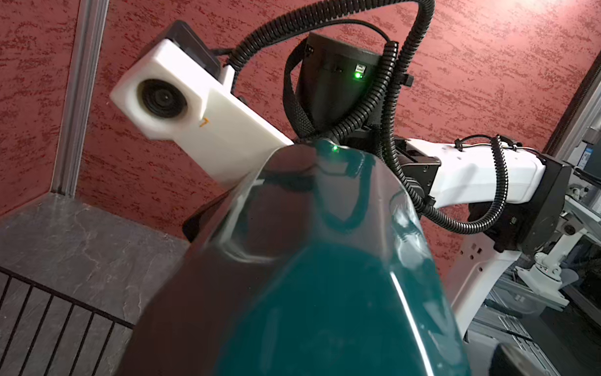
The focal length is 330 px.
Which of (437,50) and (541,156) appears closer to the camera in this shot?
(541,156)

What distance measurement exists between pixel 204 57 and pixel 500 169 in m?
0.303

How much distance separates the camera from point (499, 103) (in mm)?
702

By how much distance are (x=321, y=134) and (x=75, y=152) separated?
73.8cm

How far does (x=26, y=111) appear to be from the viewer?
62.9 centimetres

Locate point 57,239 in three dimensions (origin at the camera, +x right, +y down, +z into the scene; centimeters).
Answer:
(-43.7, 8.6, 64.1)

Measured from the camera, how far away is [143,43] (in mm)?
700

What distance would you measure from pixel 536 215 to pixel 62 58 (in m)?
0.831

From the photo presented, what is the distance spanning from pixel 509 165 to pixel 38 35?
2.453 feet

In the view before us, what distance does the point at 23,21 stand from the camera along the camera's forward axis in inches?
21.65

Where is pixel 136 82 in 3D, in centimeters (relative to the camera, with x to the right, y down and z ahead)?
(-7.0, -4.3, 14.8)

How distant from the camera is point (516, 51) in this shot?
2.182ft

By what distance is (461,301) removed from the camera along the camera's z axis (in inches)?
17.66

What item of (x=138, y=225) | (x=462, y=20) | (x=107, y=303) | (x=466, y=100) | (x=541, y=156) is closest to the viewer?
(x=541, y=156)

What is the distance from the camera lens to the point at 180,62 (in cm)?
15.0

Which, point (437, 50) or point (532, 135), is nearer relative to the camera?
point (437, 50)

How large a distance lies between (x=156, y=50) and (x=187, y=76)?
15 millimetres

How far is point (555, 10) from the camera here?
2.078 ft

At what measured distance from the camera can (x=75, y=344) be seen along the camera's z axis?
49.5 cm

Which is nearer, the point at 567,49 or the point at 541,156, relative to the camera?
the point at 541,156

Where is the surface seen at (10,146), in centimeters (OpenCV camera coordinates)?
(-50.9, -7.0, 62.3)

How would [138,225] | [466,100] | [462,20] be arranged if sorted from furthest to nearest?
[138,225], [466,100], [462,20]

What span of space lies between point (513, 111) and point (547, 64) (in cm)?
11.1
